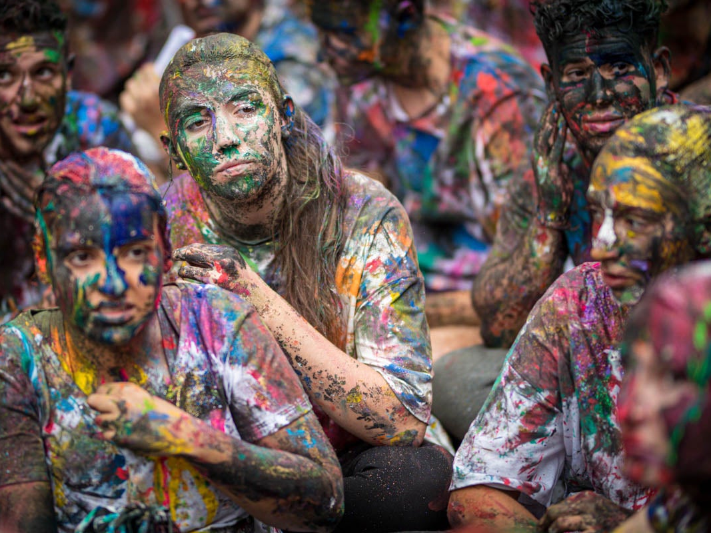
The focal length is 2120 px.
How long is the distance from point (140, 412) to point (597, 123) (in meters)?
2.68

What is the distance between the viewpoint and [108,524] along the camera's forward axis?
4.52 meters

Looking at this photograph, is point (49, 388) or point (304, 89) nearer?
point (49, 388)

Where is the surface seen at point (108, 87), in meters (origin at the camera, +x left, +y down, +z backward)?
(1.74, -1.26, -14.89)

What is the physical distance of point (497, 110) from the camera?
358 inches

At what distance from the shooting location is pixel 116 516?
4.53 meters

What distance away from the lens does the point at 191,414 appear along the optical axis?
4706 mm

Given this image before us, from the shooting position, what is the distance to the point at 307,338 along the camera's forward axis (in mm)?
5718

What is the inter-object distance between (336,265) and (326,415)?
446 millimetres

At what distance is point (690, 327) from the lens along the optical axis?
347 cm

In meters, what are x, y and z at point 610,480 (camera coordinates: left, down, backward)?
(-0.62, 0.51, -5.11)

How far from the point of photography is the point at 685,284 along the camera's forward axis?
353cm

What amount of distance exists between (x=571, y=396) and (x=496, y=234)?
343cm

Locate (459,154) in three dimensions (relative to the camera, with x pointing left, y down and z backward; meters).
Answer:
(-0.46, -0.50, -9.42)

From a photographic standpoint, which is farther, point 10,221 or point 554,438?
point 10,221

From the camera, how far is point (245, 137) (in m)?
5.93

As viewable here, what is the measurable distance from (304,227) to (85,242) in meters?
1.92

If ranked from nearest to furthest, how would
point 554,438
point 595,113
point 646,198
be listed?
point 646,198 → point 554,438 → point 595,113

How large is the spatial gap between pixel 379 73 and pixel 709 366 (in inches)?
256

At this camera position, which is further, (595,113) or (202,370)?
(595,113)

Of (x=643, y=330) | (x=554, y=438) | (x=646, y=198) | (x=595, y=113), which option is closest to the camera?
(x=643, y=330)

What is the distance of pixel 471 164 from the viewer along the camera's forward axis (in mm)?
9282

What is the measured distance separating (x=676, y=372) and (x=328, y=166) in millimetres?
2995
